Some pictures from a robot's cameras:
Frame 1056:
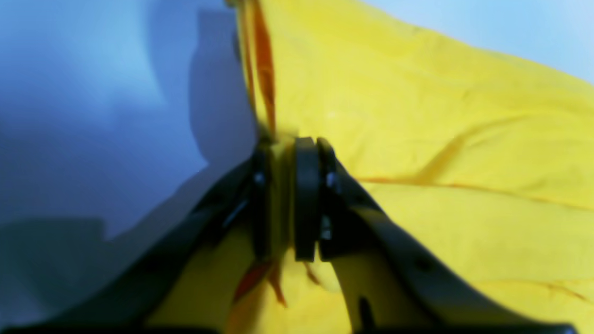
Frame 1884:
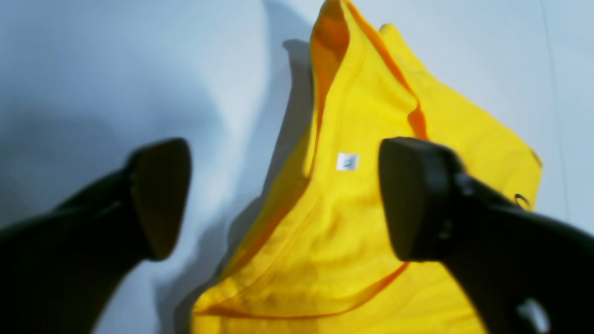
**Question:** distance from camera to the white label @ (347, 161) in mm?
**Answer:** 181 mm

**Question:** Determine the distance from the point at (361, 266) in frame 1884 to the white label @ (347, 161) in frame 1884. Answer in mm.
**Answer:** 63 mm

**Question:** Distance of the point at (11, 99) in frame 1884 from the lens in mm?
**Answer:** 148 mm

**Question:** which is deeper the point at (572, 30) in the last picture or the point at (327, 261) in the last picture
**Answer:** the point at (572, 30) in the last picture

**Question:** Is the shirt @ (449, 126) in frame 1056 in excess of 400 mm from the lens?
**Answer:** no

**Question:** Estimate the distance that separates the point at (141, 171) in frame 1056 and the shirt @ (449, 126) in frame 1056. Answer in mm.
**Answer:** 158 mm

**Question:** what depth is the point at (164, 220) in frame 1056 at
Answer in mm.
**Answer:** 136 mm

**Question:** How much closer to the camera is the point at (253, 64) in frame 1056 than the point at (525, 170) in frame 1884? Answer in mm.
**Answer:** 137 mm

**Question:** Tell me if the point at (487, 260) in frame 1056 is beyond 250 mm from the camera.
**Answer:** no

